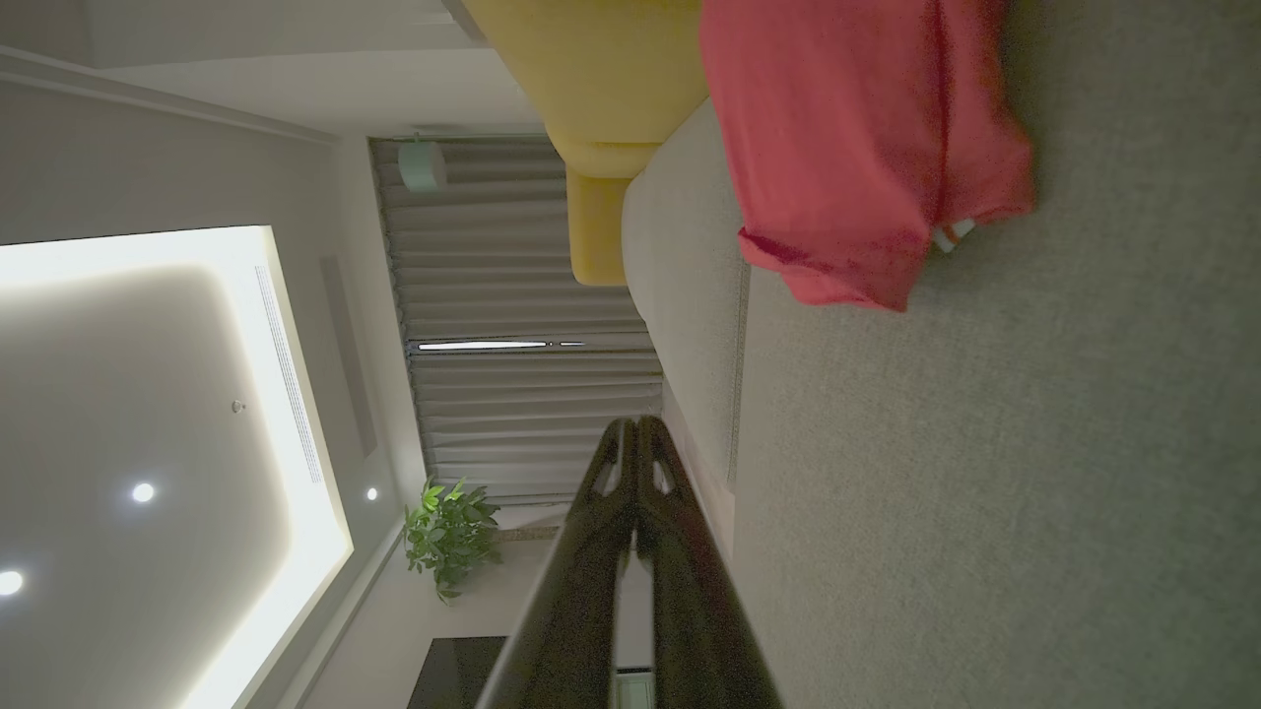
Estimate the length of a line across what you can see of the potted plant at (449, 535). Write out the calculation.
Real size ~ 71.1 cm
Endpoints: (409, 569), (490, 503)
Apparent size = sqrt((490 - 409)**2 + (569 - 503)**2) = 104 px
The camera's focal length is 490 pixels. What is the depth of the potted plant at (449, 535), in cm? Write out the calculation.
Depth = focal length * real size / apparent size = 490 * 71.1 / 104 = 335.0 cm
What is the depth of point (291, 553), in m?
2.808
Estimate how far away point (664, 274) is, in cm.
87.9
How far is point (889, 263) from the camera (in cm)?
14.1
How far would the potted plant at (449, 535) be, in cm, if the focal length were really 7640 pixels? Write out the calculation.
Depth = focal length * real size / apparent size = 7640 * 71.1 / 104 = 5223.1 cm
